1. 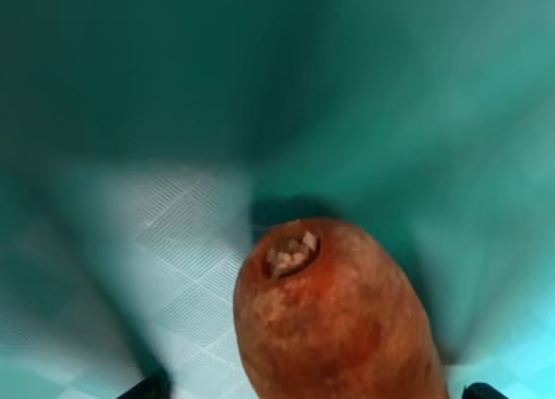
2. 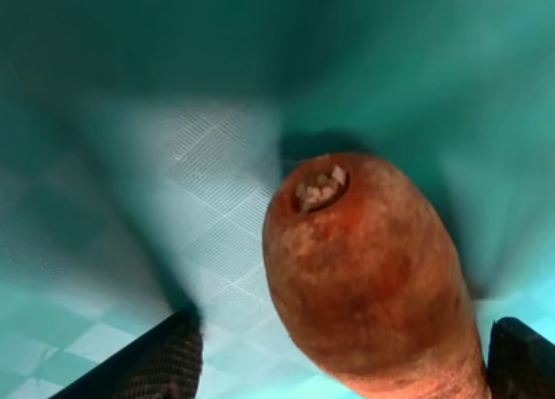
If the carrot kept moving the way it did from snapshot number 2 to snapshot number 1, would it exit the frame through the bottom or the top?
the bottom

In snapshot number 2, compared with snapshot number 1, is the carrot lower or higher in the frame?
higher

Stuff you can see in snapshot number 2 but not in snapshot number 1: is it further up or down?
down

